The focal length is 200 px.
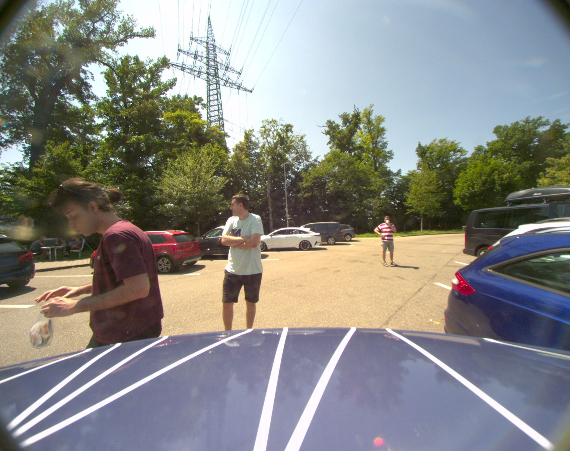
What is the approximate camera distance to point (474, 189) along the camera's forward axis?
25.4m

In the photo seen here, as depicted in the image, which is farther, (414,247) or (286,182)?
(286,182)

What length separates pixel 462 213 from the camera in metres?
37.6

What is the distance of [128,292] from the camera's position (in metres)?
1.08

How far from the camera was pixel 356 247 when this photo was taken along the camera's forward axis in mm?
13843

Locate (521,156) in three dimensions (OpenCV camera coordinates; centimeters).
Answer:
(5328, -1613, 4532)

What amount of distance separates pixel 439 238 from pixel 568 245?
1929 centimetres

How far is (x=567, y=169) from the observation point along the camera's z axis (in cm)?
1368

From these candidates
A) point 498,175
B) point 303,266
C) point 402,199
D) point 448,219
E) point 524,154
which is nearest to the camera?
point 303,266

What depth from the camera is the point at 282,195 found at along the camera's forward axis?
29116mm

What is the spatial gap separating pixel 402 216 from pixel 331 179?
14.6 meters

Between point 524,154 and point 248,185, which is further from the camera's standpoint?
point 524,154

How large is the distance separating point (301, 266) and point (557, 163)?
20.5m

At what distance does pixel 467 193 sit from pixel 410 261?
24985 mm

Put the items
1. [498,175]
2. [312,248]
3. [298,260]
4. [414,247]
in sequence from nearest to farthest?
[298,260] → [312,248] → [414,247] → [498,175]

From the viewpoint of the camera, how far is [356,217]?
30.5 meters

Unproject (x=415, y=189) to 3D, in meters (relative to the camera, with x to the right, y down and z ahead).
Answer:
(16.82, -4.96, 25.95)

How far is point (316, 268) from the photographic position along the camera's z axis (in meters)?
7.62

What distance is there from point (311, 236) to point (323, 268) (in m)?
4.43

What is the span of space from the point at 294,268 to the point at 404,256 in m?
5.58

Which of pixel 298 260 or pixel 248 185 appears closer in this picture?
pixel 298 260

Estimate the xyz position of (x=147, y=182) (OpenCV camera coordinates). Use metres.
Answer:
(-14.16, -4.65, 20.50)

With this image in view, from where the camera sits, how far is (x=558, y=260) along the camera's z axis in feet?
4.43
